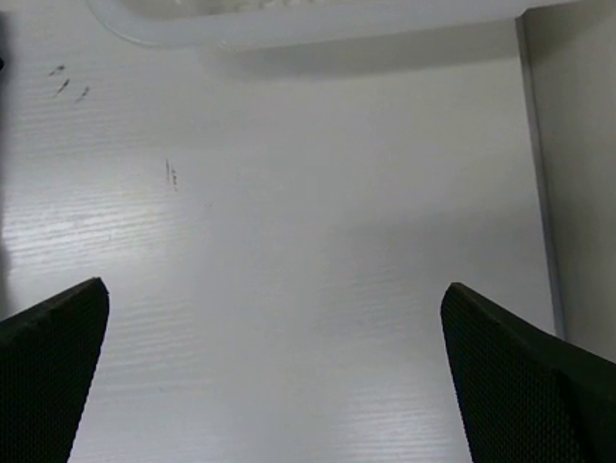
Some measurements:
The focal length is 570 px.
From where the picture was taken, the point at (376,53) is about 36.3 centimeters away.
The depth of the point at (133,191) is 36.2 centimeters.
The distance from the camera to the point at (449,143) is 36.6 centimeters.
Looking through the camera, the point at (613,334) is about 36.4 centimeters away.
The camera's distance to the point at (262,420) comes out to 37.0 centimeters.
